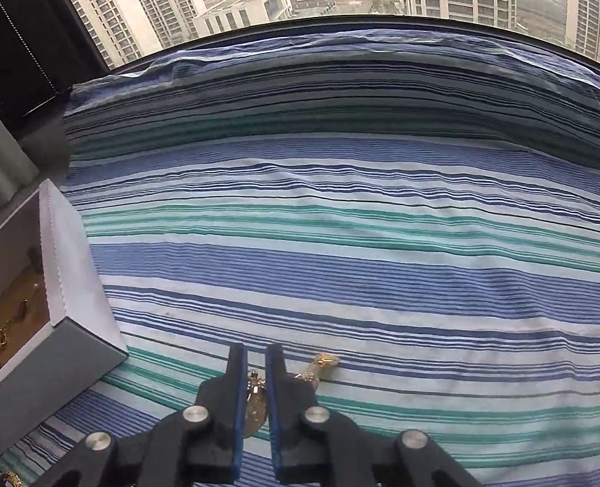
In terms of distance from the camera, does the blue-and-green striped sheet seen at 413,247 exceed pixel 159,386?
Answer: Yes.
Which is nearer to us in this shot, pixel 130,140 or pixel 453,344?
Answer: Pixel 453,344.
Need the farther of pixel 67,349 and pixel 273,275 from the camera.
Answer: Pixel 273,275.
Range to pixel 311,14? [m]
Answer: Roughly 0.465 m.
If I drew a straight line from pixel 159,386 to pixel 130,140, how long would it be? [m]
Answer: Roughly 0.471 m.
